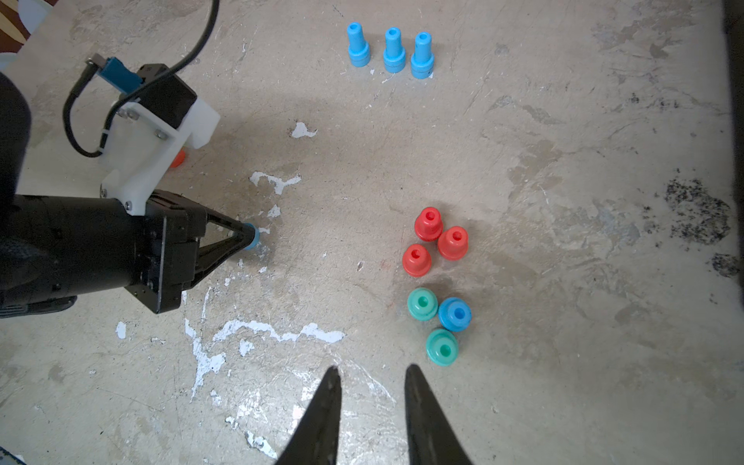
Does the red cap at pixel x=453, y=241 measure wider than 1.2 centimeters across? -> yes
